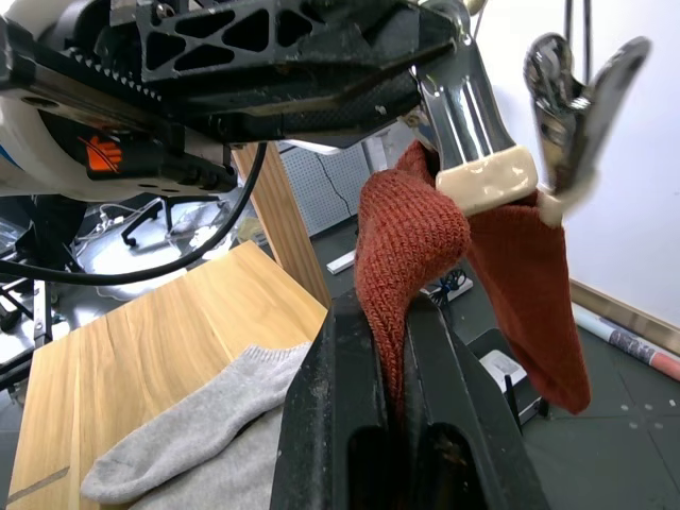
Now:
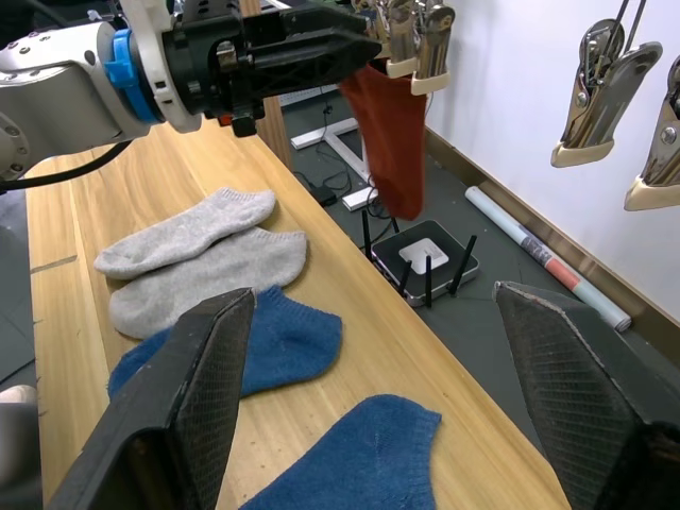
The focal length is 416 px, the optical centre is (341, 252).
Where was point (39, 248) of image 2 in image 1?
[27, 459]
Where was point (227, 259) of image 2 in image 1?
[260, 455]
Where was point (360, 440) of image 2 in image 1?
out of view
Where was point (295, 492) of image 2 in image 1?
out of view
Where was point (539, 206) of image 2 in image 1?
[618, 293]
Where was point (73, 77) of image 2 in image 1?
out of view
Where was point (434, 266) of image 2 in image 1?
[513, 383]
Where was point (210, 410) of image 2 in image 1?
on the gripper
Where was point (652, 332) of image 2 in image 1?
out of view
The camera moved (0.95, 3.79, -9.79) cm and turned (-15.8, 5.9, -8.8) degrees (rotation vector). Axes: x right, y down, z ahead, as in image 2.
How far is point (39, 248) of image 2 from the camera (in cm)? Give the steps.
Match in image 1: (27, 459)
Lens distortion: small
With the camera's turn undone = (27, 459) rotated by (15.8, -5.9, 8.8) degrees = (-37, 290)
Shift in x = -37 − 39 = -76 px
Pixels from centre = -37 − 341 = -378 px
Depth = (focal length × move right − pixels from centre × move ahead) ÷ shift = (416 × 0.95 − (-378) × (-9.79)) ÷ (-76) = (395.2 − 3700.62) ÷ (-76) = -3305.42 ÷ (-76) = 43.5 cm
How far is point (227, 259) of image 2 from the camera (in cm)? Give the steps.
Match in image 1: (260, 455)
Lens distortion: small
With the camera's turn undone = (260, 455) rotated by (15.8, -5.9, 8.8) degrees = (203, 314)
Shift in y = 314 − 259 = 55 px
Pixels from centre = 314 − 252 = 62 px
Depth = (focal length × move down − pixels from centre × move ahead) ÷ shift = (416 × 3.79 − 62 × (-9.79)) ÷ 55 = (1576.64 − (-606.98)) ÷ 55 = 2183.62 ÷ 55 = 39.7 cm
